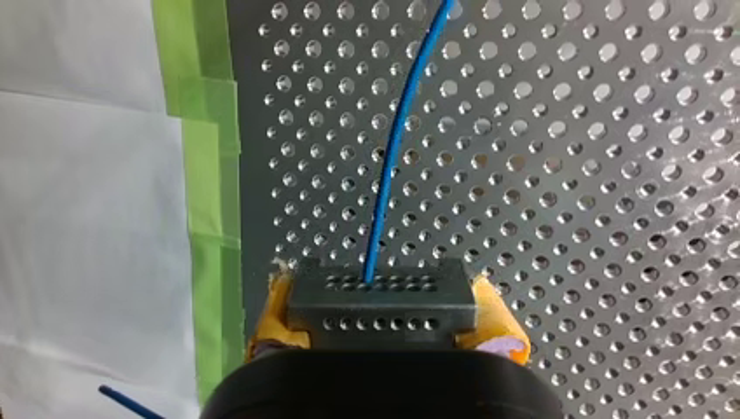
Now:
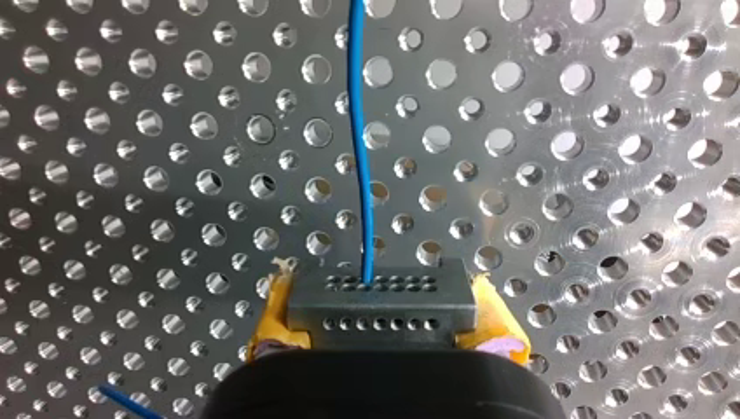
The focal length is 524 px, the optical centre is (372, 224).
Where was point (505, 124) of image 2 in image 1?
[640, 122]
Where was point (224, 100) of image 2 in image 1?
[461, 109]
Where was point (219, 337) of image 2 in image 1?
[437, 257]
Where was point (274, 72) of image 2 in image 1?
[495, 92]
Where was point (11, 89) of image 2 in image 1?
[326, 103]
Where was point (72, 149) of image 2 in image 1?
[359, 139]
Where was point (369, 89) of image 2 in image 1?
[554, 102]
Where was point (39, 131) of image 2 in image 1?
[340, 128]
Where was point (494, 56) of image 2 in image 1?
[636, 82]
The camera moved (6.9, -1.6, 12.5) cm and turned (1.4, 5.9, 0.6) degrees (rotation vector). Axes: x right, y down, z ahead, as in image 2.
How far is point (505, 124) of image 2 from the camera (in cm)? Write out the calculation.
Match in image 1: (640, 122)
Lens distortion: small
Corrected for the turn = (640, 122) rotated by (-1.4, -5.9, -0.6) degrees = (573, 137)
Disparity in x = 573 - 505 = 68 px
Pixels from centre = 573 - 372 = 201 px
Depth = (focal length × move right - pixels from centre × move ahead) / disparity = (524 × 6.9 - 201 × 12.5) / 68 = (3615.6 - 2512.5) / 68 = 1103.1 / 68 = 16.2 cm
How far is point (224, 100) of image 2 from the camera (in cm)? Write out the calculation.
Match in image 1: (461, 109)
Lens distortion: small
Corrected for the turn = (461, 109) rotated by (-1.4, -5.9, -0.6) degrees = (405, 123)
Disparity in x = 405 - 224 = 181 px
Pixels from centre = 405 - 372 = 33 px
Depth = (focal length × move right - pixels from centre × move ahead) / disparity = (524 × 6.9 - 33 × 12.5) / 181 = (3615.6 - 412.5) / 181 = 3203.1 / 181 = 17.7 cm
